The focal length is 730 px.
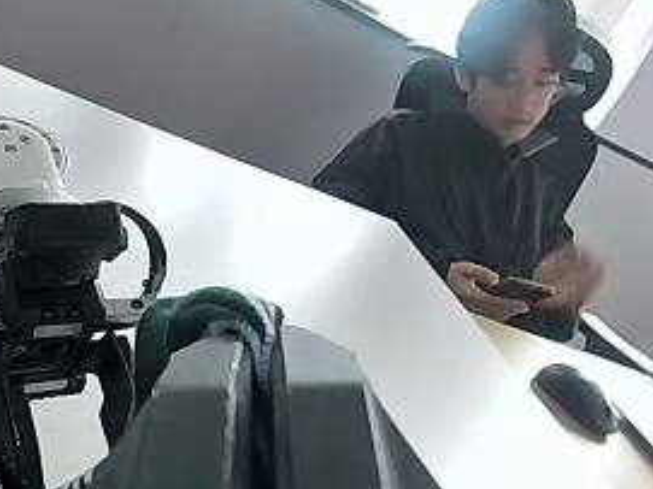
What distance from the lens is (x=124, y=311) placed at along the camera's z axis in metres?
0.300

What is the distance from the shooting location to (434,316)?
90.7 centimetres

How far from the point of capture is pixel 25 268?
0.270m

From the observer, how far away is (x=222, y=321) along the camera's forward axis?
0.324 feet

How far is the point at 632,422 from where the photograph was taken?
899mm

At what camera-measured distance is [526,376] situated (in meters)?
0.891
